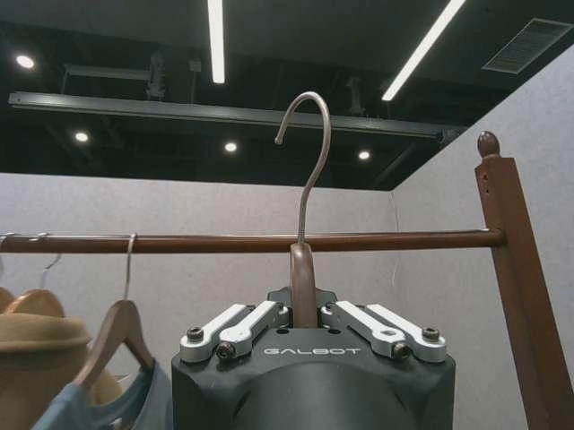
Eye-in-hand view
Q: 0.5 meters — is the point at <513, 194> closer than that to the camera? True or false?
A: true
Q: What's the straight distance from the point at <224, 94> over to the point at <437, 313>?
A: approx. 2.79 meters
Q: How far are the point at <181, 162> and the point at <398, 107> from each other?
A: approx. 2.37 meters
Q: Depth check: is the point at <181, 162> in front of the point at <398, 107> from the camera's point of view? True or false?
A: false
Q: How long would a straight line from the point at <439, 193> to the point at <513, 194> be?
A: approx. 1.20 meters
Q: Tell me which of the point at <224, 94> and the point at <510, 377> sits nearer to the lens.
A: the point at <510, 377>
